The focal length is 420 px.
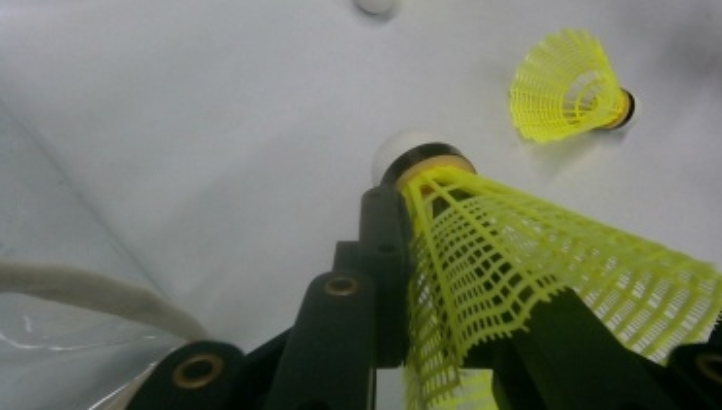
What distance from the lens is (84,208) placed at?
0.181 m

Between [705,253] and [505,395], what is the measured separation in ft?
0.859

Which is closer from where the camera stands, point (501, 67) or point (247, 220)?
point (247, 220)

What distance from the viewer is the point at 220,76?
0.733ft

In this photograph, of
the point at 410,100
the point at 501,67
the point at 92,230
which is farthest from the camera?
the point at 501,67

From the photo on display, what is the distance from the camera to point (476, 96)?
0.852 feet

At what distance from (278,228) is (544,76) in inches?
7.40

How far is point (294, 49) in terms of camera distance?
0.796ft

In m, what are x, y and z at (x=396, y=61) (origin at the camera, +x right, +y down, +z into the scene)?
(0.022, -0.089, 0.257)

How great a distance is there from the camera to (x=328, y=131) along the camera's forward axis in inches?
8.86

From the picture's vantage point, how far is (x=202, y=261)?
0.603ft

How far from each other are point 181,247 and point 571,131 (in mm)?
221

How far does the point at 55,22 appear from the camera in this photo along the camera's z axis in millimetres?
215

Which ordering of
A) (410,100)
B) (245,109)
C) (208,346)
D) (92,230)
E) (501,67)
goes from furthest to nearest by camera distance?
(501,67)
(410,100)
(245,109)
(92,230)
(208,346)

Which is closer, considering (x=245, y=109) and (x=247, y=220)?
(x=247, y=220)

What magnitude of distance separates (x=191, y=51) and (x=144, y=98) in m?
0.038

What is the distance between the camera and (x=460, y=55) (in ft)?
0.892

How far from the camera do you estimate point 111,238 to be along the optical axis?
0.587ft

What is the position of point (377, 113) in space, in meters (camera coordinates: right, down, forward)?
(0.010, -0.052, 0.237)

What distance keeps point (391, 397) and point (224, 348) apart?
133mm

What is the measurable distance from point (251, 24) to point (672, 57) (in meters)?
0.325

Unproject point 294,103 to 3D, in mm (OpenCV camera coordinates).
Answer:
(-36, -55, 227)
